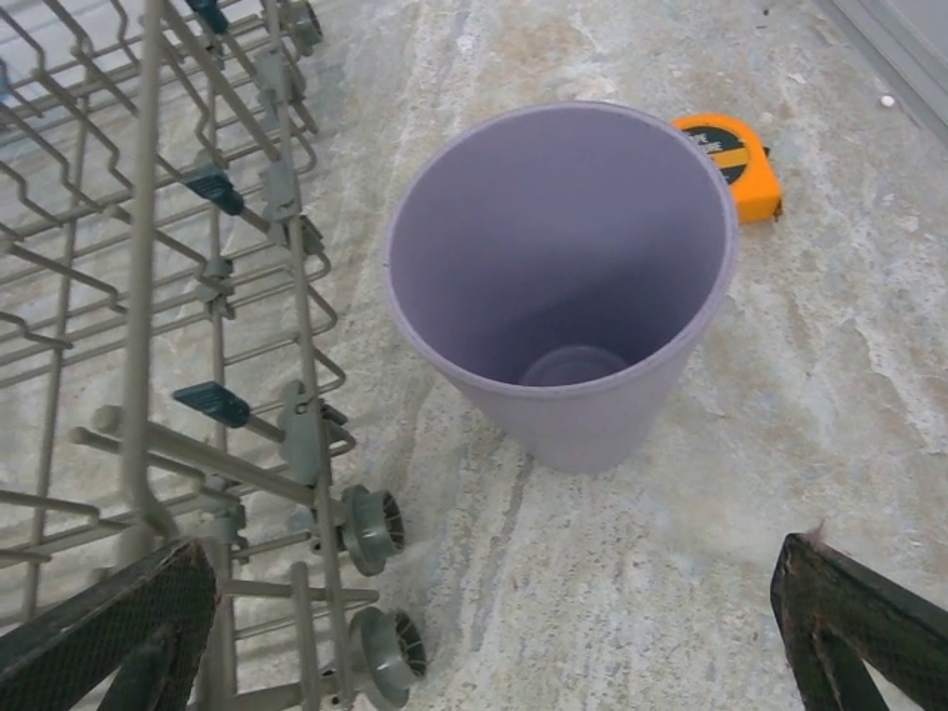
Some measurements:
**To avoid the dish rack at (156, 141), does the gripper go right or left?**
Right

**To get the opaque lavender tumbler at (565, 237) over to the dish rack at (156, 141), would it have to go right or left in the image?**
Left

